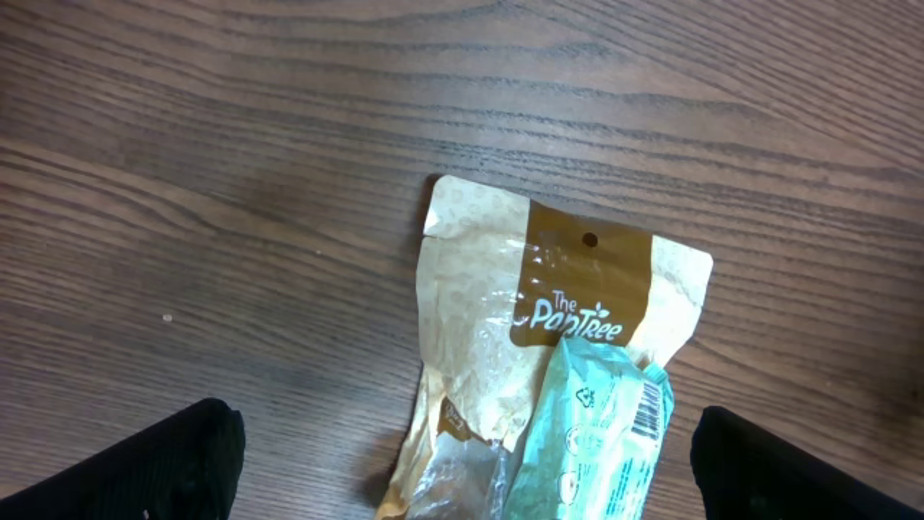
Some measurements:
- Right or left: which way to slide the gripper toward the teal packet?
(A) right
(B) left
- A
- Is the tan pouch positioned to the left or right of the gripper in this frame?
(A) right
(B) left
- A
- How far forward must the end effector still travel before its fingertips draw level with the teal packet?
(A) 7.8 cm
(B) 16.1 cm
- A
- How far in front of the tool tip does the tan pouch sit along the gripper's pointing direction, ignoring sideways offset?
(A) 5.8 cm
(B) 1.7 cm
(C) 3.2 cm
(D) 10.7 cm
- D
